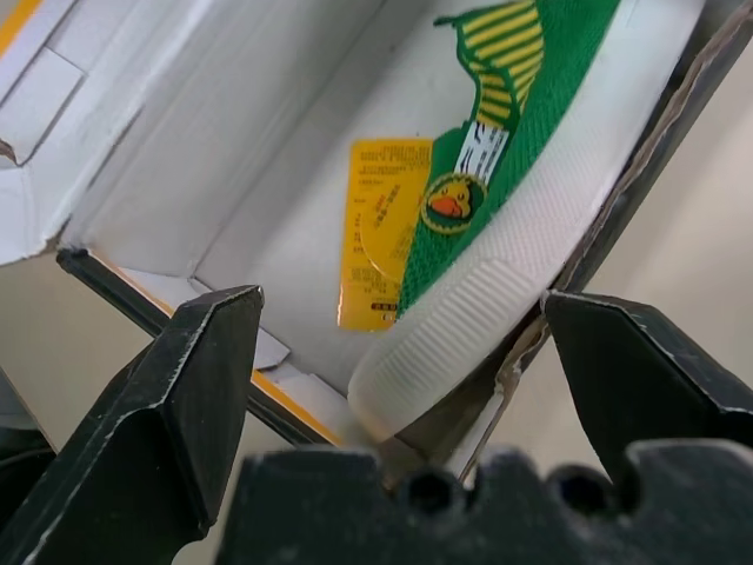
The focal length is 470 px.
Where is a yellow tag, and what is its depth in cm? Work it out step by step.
Location: (385, 165)
Endpoints: (374, 329), (392, 141)
Size in pixels = √((392 − 374)² + (329 − 141)²) = 189 px
Real size ≈ 7.3 cm
Depth = focal length × real size ÷ size in pixels = 470 × 7.3 ÷ 189 = 18.2 cm
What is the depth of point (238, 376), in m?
0.08
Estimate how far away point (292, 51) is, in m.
0.16
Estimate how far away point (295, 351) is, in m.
0.17
